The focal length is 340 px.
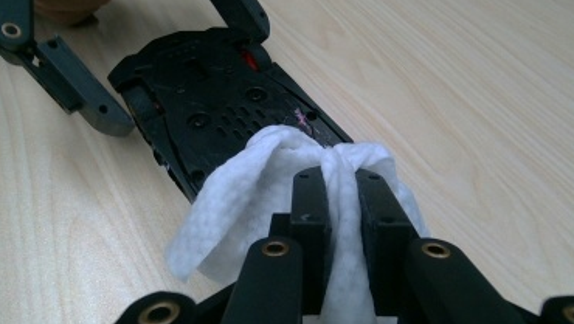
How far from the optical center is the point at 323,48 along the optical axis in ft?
0.75

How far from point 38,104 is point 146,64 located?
0.07m

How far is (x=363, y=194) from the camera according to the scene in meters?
0.08

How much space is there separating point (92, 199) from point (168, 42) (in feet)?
0.26

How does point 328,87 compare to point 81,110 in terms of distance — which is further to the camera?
point 328,87

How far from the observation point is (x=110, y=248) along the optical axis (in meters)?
0.14

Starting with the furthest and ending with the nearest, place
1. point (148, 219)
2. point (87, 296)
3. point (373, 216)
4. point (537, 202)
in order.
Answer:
point (537, 202) → point (148, 219) → point (87, 296) → point (373, 216)

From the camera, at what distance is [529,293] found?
0.14m

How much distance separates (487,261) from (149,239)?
0.487 feet

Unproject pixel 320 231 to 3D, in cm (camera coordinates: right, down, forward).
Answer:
(0.7, 1.5, 7.0)

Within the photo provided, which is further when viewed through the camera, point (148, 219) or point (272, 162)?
point (148, 219)

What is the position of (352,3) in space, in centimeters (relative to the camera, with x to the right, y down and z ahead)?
(5.3, -12.6, 26.9)

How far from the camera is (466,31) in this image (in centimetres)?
26.2

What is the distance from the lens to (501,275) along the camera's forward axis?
144mm

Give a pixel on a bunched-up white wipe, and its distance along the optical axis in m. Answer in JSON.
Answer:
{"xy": [245, 194], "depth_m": 0.081}

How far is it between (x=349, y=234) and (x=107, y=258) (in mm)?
104

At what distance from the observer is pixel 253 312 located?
51 millimetres

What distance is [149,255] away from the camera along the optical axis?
0.449 feet
